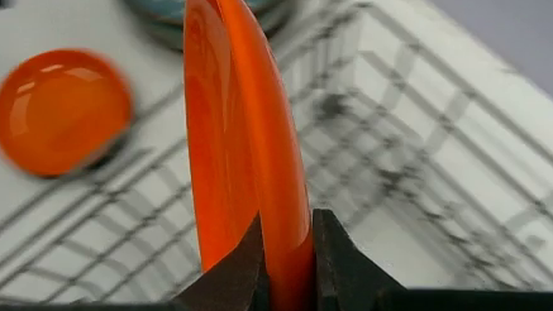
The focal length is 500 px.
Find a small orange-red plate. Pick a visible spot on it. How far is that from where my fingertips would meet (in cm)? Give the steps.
Where the fingertips would meet: at (291, 221), depth ~ 14.9 cm
Small orange-red plate: at (62, 106), depth ~ 55.8 cm
Forward = object depth - fingertip depth = 55.8 - 14.9 = 40.9 cm
Right of the fingertips ~ -26.4 cm
Down from the fingertips ~ -6.4 cm
Distance = sqrt(forward**2 + right**2 + down**2) = sqrt(40.9**2 + (-26.4)**2 + (-6.4)**2) = 49.1 cm
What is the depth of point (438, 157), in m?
0.537
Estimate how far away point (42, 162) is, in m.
0.528
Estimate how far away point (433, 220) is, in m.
0.510
